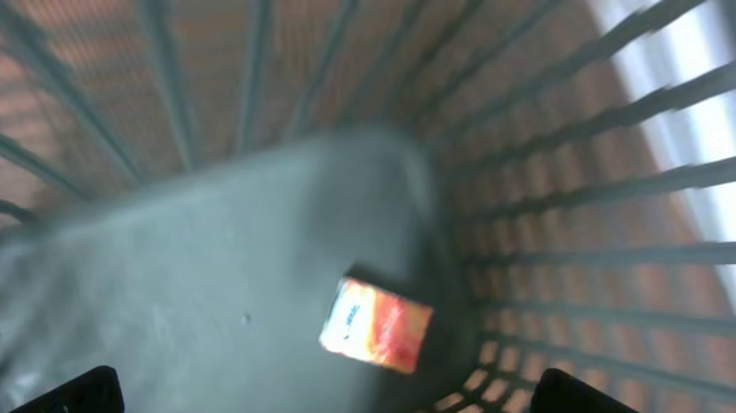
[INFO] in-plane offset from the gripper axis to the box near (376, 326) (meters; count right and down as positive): 0.039, 0.126
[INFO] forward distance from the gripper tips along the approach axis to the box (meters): 0.188
